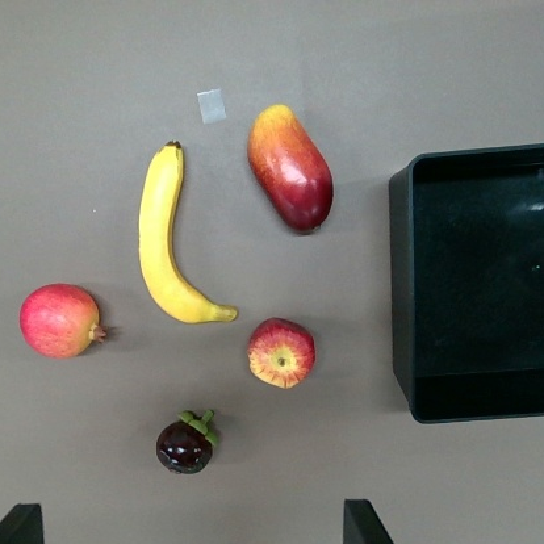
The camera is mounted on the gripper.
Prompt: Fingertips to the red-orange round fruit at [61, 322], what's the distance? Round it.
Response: about 37 centimeters

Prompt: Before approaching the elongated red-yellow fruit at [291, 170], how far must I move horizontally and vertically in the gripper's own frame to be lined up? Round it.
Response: 7 centimeters right, 17 centimeters up

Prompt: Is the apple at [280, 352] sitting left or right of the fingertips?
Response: right

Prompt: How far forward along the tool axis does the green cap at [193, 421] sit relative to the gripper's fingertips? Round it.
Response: about 39 centimeters

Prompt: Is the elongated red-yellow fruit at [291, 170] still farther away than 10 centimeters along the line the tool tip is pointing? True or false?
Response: true

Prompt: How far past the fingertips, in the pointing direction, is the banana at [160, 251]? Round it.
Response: about 35 centimeters

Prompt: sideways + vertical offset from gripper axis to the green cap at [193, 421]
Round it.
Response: 3 centimeters left, 8 centimeters down

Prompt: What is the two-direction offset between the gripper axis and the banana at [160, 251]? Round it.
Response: 6 centimeters left, 10 centimeters up

